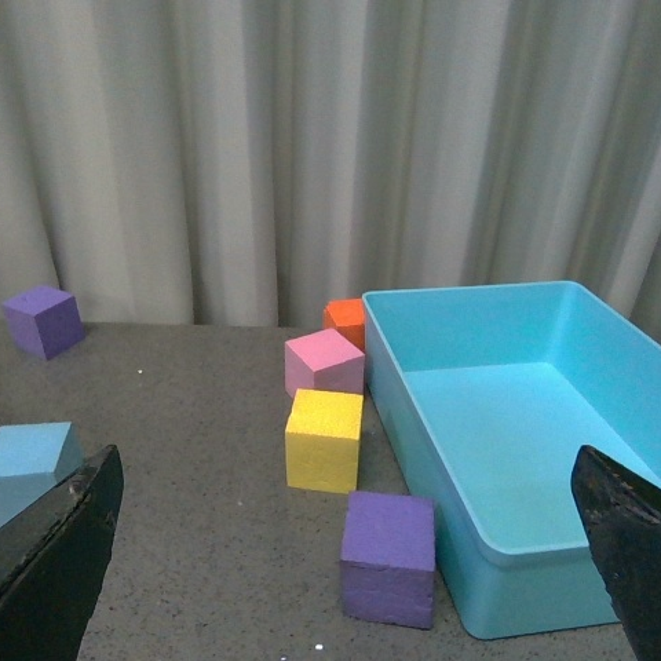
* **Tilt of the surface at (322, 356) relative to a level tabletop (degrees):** 2
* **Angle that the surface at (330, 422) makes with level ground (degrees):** 1
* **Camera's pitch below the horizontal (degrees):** 30
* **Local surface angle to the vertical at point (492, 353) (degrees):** 5
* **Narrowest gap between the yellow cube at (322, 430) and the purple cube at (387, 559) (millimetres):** 53
